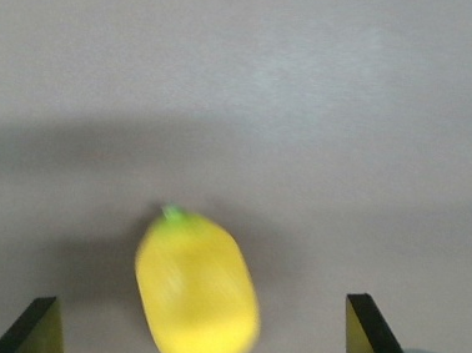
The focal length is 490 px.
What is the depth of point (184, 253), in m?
0.230
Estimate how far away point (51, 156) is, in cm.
28.0
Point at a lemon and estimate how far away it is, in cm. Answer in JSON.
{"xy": [192, 276], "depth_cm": 22.6}
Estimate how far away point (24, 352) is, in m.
0.122
